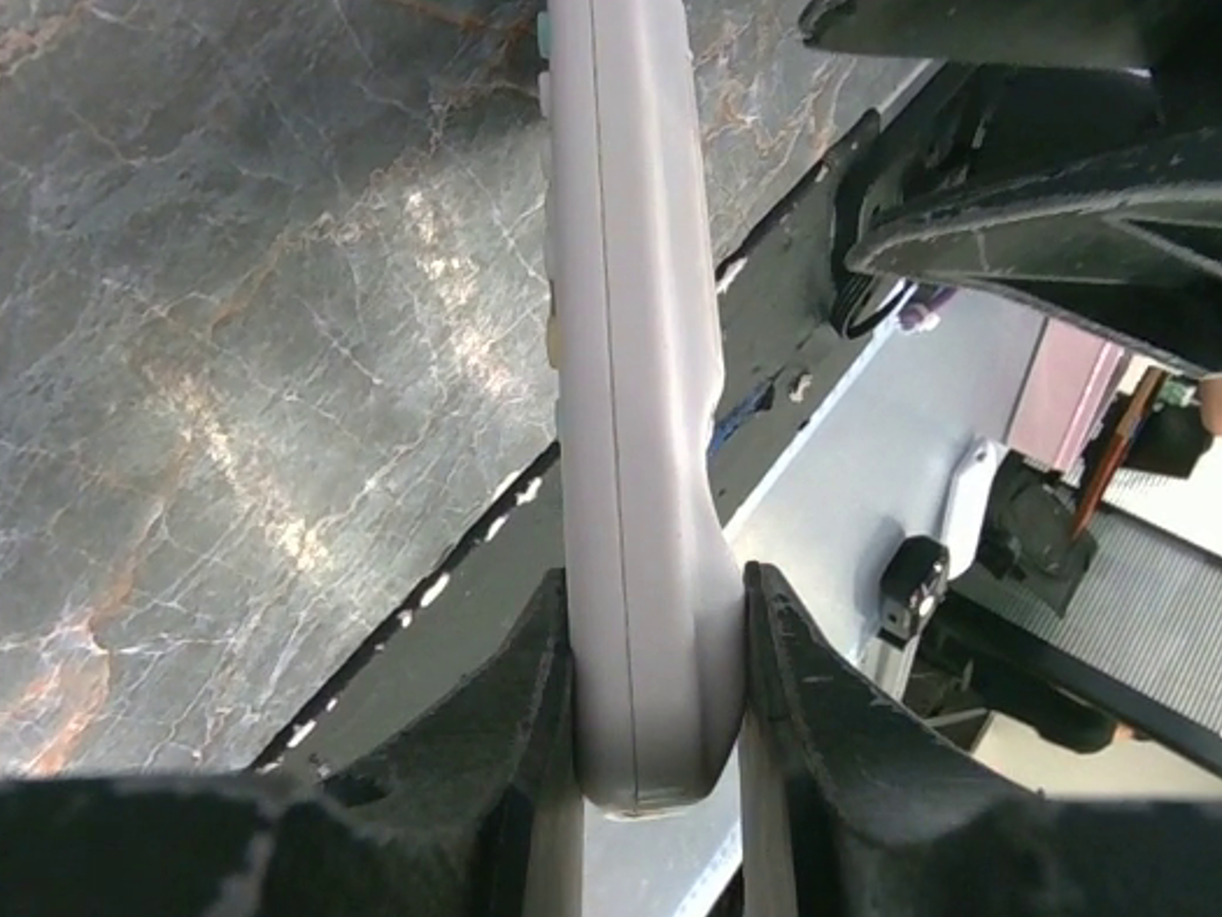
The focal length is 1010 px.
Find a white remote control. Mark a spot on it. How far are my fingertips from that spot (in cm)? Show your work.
Where the fingertips would meet: pixel (666, 578), depth ~ 14.9 cm
White remote control: pixel (652, 566), depth ~ 11.0 cm
Ahead = object depth - fingertip depth = 11.0 - 14.9 = -3.9 cm
Right of the fingertips ~ -0.1 cm
Down from the fingertips ~ -0.6 cm
Total distance = sqrt(ahead**2 + right**2 + down**2) = sqrt((-3.9)**2 + (-0.1)**2 + (-0.6)**2) = 3.9 cm
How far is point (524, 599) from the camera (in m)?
0.12
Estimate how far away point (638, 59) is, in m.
0.14
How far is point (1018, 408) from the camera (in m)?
0.84
